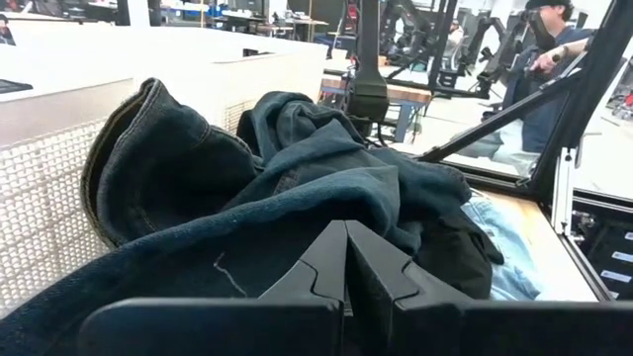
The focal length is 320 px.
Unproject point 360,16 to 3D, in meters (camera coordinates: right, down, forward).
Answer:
(0.080, -0.316, 0.612)

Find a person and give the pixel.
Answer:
(555,53)

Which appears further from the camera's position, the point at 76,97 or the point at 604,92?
the point at 604,92

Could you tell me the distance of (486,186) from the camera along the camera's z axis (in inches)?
25.08

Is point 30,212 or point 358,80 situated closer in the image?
point 30,212

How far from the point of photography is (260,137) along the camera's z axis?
0.278 meters

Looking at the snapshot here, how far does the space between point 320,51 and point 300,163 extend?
0.391 metres

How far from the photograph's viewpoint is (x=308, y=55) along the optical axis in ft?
1.678

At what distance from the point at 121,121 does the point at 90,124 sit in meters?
0.031

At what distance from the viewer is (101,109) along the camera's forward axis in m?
0.197

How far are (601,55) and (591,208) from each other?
10.74 inches

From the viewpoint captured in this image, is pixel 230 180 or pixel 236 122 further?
pixel 236 122

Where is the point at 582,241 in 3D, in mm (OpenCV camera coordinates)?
(512, 118, 616)

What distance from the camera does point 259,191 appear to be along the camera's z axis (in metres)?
0.224

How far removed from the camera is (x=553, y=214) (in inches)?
21.51

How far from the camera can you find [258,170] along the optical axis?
0.787 feet

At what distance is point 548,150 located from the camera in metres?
0.580

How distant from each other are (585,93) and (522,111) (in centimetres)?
9.1
